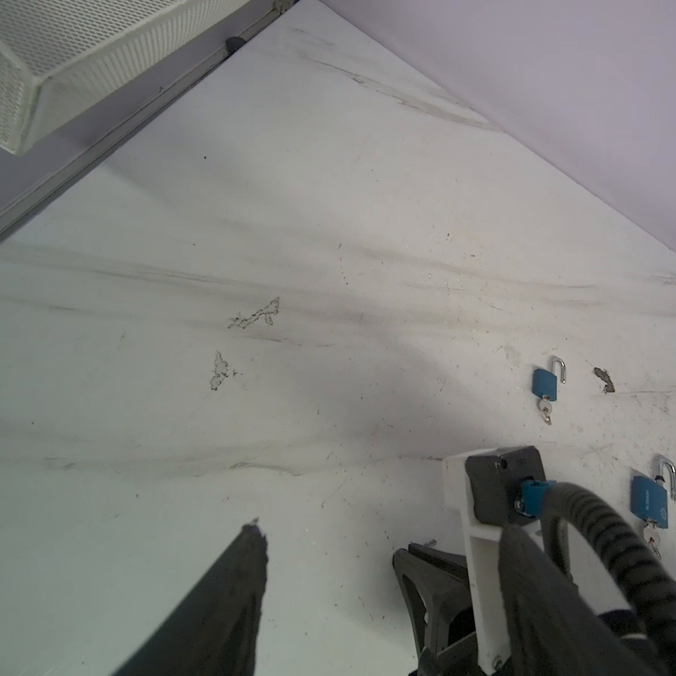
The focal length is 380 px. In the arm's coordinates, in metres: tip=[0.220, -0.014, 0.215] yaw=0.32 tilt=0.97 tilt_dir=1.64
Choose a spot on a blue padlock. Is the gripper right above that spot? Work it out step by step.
Blue padlock: at (647, 491)
Spot straight below the gripper: (286, 541)
Error right in the image ~ 0.340 m
Error up in the image ~ 0.035 m
Image right, in the arm's axes = (cos(yaw), sin(yaw)) = (cos(0.32), sin(0.32)) = (0.949, 0.315)
Image up, in the arm's axes = (-sin(yaw), cos(yaw)) = (-0.315, 0.949)
Move = error right * image right + error up * image up = 0.340 * (0.949, 0.315) + 0.035 * (-0.315, 0.949) = (0.312, 0.140) m
Goal = tip + move = (0.220, -0.014) + (0.312, 0.140) = (0.532, 0.126) m
Distance to move = sqrt(0.312**2 + 0.140**2) = 0.342 m
Lined up (within 0.02 m)? 0.342 >= 0.02, so no
